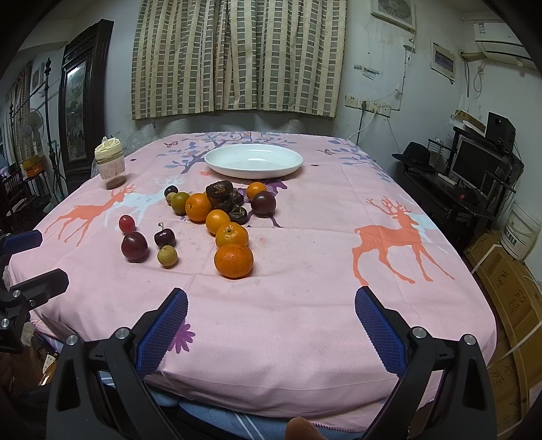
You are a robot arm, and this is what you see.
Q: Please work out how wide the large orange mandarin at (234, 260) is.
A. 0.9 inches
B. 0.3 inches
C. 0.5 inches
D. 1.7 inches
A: D. 1.7 inches
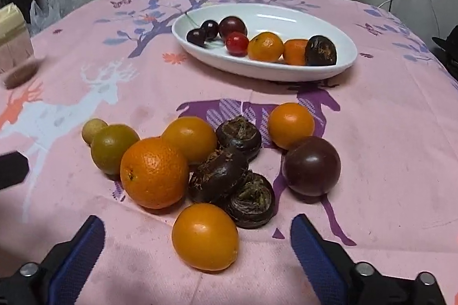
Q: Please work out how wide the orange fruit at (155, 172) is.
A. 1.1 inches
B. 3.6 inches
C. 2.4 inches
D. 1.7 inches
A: D. 1.7 inches
